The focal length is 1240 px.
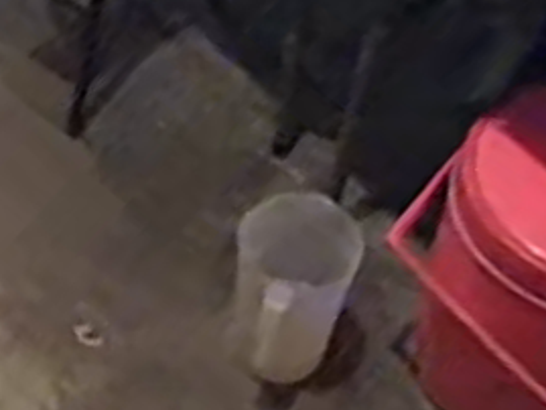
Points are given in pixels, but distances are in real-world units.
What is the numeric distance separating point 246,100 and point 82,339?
53.7 centimetres

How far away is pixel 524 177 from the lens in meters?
1.404

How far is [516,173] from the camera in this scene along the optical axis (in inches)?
54.96

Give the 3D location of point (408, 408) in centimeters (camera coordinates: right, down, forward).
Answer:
(19.4, 29.4, 181.8)

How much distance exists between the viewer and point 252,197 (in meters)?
2.167

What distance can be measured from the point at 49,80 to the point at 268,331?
78.2 cm

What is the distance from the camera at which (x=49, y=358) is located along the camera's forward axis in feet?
5.420

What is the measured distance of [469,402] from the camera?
1895 mm

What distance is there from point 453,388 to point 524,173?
559 mm

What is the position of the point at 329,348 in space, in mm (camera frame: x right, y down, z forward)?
(79, 201, 1766)

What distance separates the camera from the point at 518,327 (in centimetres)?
150.1

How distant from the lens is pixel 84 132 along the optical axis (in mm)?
2125

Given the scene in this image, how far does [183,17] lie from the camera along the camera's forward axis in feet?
7.053

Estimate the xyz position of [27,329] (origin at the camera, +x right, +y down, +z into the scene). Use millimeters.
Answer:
(-339, 173, 1694)

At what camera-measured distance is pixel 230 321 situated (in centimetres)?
169.1
